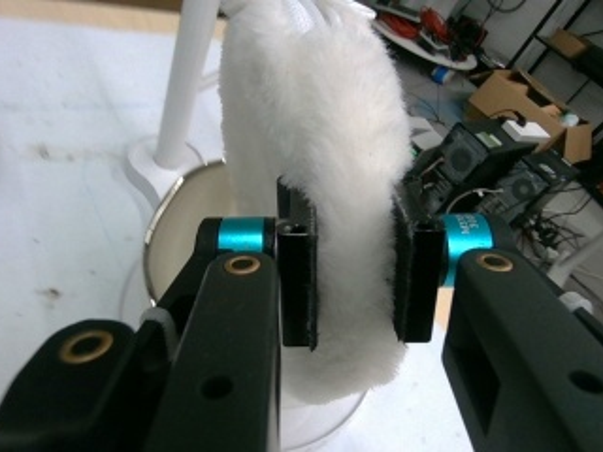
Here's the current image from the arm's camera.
How big is the depth gap between the point at x=549, y=209 and the point at x=522, y=147? (in metres) Answer in JSON. -> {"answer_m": 0.47}
Give me the depth of the point at x=564, y=127. (in metres) Answer in JSON. -> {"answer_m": 2.03}
The point at x=522, y=242 farther than the point at x=396, y=172 by? (in metres) Answer in JSON. -> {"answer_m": 1.61}
How far off is the point at x=507, y=145 from whoever took this picture? (in metres) Answer in JSON. -> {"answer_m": 1.41}
what is distance of the point at x=210, y=108 to the camera
(in metres) Answer in JSON. -> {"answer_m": 0.41}
